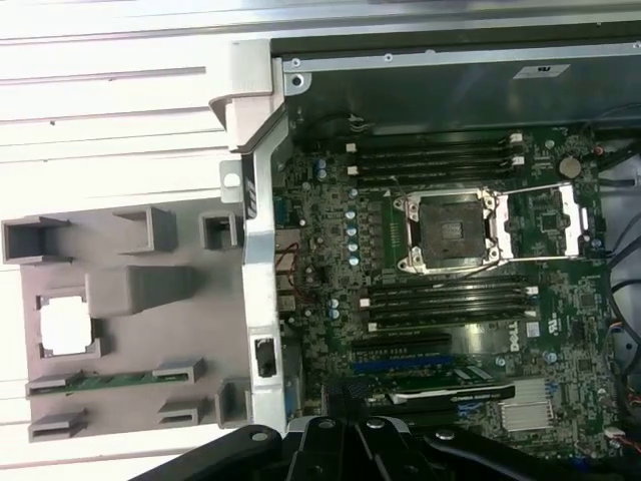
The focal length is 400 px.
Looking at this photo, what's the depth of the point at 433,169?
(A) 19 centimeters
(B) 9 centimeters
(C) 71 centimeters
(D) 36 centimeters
D
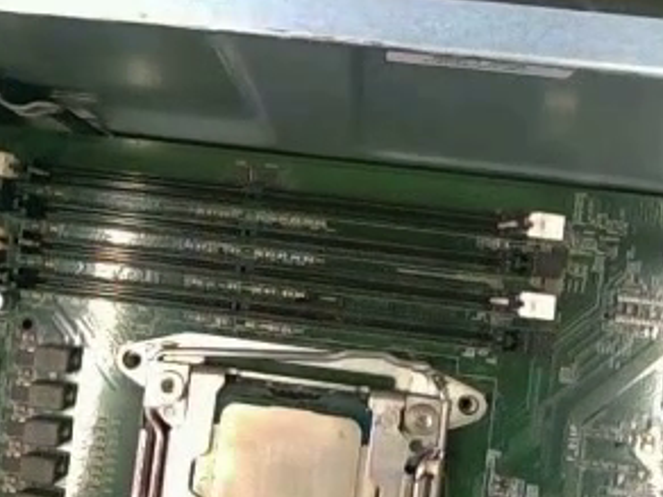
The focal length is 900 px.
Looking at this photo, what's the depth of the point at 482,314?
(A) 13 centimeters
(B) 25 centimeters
B
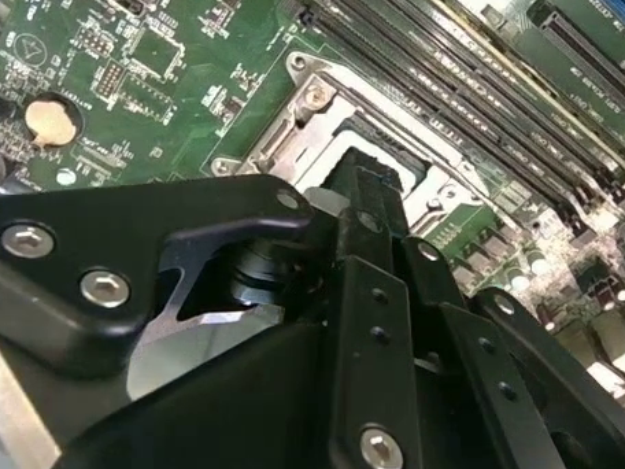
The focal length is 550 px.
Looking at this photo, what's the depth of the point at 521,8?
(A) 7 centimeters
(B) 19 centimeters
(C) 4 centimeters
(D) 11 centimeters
B
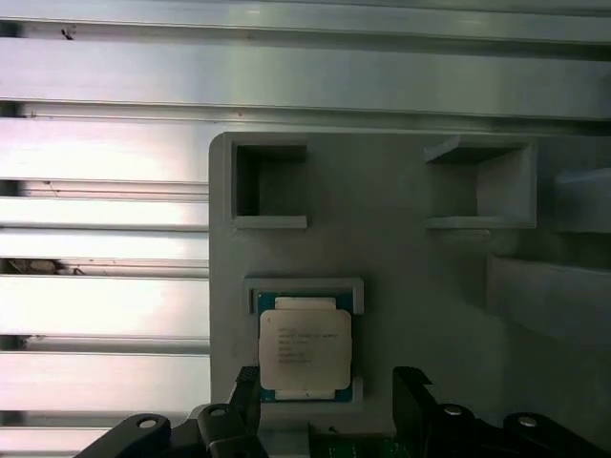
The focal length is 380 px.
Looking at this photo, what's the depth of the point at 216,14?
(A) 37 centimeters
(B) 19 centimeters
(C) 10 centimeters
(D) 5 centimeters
B
